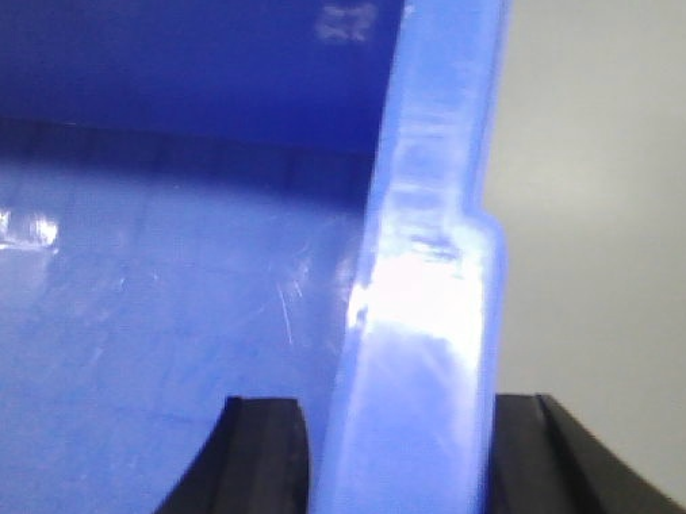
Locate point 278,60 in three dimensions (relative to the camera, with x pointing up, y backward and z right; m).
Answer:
(0.071, -0.245, -0.023)

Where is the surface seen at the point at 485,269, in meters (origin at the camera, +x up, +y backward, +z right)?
(-0.002, -0.113, 0.024)

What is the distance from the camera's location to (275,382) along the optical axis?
0.267 metres

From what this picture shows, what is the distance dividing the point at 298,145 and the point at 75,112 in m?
0.102

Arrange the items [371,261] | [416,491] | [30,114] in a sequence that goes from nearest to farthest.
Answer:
[416,491] < [371,261] < [30,114]

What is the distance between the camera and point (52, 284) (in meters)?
0.296

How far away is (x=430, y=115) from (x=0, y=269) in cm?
24.4

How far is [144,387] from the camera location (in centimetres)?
27.5

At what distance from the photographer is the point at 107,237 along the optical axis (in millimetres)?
300

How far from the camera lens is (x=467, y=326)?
0.108 meters

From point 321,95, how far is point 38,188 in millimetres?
143

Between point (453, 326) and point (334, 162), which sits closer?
point (453, 326)

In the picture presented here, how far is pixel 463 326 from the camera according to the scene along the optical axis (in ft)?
0.354

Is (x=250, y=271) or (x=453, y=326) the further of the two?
(x=250, y=271)

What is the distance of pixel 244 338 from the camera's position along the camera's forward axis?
27.5cm

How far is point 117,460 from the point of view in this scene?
0.267 m

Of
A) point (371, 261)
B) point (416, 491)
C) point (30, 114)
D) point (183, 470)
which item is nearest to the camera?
point (416, 491)

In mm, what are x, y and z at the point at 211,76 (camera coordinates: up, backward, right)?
(70, -263, -51)

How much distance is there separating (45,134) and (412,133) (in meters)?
0.252

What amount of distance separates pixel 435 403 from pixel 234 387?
18.1cm

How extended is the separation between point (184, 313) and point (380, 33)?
13.9 cm

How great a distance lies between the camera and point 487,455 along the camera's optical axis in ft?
0.317

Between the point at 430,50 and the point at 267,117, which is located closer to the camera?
the point at 430,50
